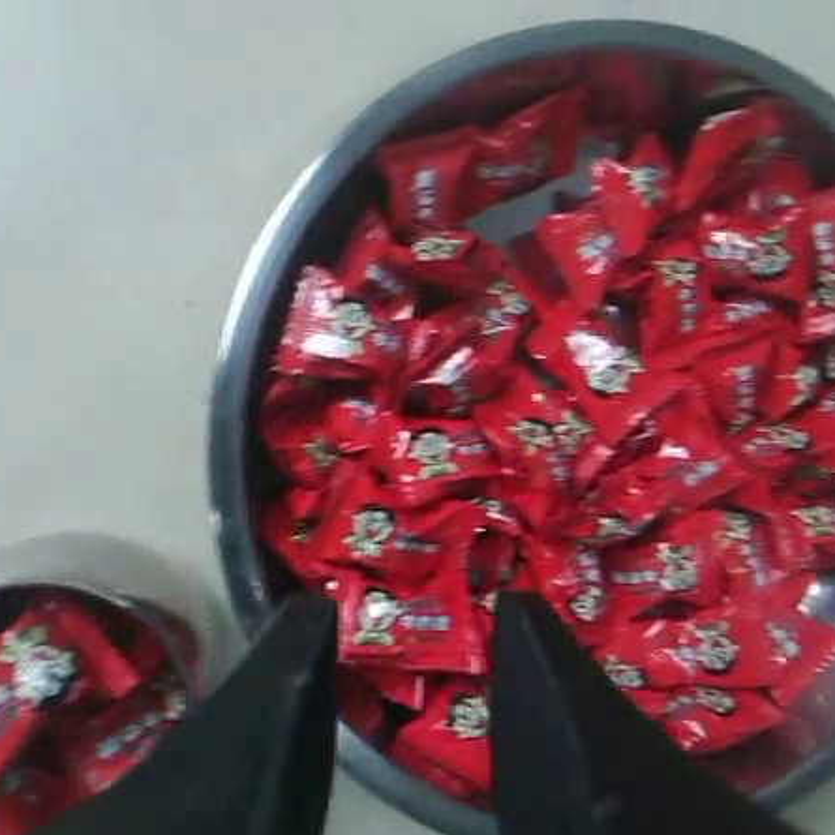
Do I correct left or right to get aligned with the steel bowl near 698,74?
right
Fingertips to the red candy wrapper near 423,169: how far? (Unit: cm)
17
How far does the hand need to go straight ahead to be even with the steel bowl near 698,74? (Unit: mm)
188
